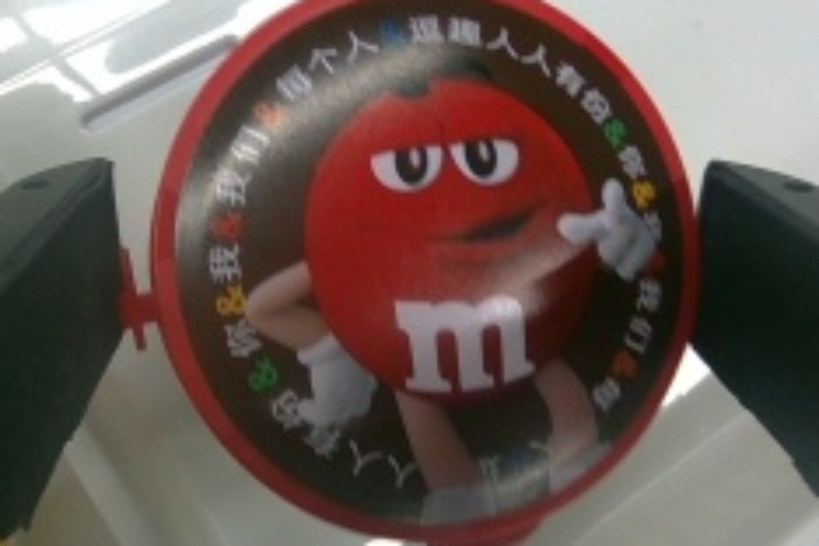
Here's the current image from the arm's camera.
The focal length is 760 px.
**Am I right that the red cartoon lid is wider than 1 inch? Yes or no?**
yes

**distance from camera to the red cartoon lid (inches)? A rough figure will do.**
The distance between the camera and the red cartoon lid comes out to 3 inches.

